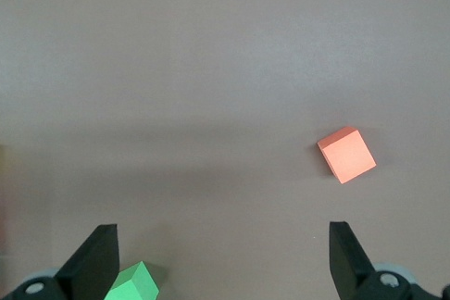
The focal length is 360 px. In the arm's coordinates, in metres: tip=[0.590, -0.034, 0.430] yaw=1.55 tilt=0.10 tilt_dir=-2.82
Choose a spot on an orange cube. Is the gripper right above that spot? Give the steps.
Orange cube: at (347, 155)
Spot straight below the gripper: (247, 129)
Offset right in the image ≈ 0.151 m
Offset up in the image ≈ -0.035 m
Image right, in the arm's axes = (cos(yaw), sin(yaw)) = (cos(1.55), sin(1.55)) = (0.021, 1.000)
Image up, in the arm's axes = (-sin(yaw), cos(yaw)) = (-1.000, 0.021)
Move = offset right × image right + offset up × image up = 0.151 × (0.021, 1.000) + (-0.035) × (-1.000, 0.021) = (0.038, 0.150) m
New position = tip + move = (0.590, -0.034) + (0.038, 0.150) = (0.628, 0.116) m
Distance to move = √(0.038² + 0.150²) = 0.155 m
Lined up (within 0.02 m)? 0.155 ≥ 0.02, so no
